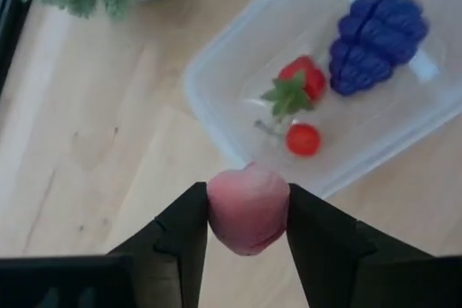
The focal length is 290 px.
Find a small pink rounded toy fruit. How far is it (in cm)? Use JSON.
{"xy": [247, 207], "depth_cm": 9.3}
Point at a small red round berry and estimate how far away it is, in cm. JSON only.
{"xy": [302, 139], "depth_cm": 20.4}
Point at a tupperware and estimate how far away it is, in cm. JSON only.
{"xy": [230, 110], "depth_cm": 24.6}
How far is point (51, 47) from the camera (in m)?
0.312
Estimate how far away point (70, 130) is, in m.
0.306
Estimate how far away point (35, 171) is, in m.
0.325
